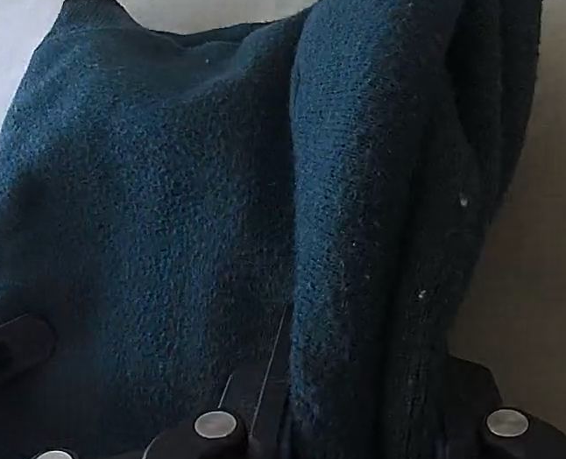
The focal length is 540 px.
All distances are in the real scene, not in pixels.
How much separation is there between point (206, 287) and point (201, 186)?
34mm

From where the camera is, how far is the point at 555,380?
0.496ft

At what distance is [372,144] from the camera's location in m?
0.111

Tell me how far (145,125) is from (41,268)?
7.6 cm

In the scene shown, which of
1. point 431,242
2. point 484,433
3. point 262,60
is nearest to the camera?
point 484,433

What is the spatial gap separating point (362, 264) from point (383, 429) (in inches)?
1.28

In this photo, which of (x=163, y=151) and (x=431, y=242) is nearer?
(x=431, y=242)

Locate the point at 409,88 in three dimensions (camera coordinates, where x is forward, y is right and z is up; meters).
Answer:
(0.111, 0.027, 0.030)

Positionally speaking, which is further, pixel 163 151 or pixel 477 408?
pixel 163 151

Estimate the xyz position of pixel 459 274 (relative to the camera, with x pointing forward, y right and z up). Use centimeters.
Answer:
(10.4, 3.5, -0.9)

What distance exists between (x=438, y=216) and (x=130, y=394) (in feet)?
0.415

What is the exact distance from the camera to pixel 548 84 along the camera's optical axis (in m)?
0.180

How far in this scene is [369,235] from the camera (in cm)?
10.7

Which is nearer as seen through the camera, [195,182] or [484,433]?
[484,433]

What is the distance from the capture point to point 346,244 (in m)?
0.109

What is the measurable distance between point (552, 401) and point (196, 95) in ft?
0.523

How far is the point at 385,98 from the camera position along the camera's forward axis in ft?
0.368

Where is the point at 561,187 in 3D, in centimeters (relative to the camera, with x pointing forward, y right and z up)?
(16.8, 9.5, 1.3)

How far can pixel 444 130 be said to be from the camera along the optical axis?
0.361 feet

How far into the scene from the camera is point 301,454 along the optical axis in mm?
97

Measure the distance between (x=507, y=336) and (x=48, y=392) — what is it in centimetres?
17.3

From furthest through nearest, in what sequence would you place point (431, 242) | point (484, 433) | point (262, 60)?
point (262, 60) → point (431, 242) → point (484, 433)

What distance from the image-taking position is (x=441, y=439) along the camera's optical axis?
0.088 meters
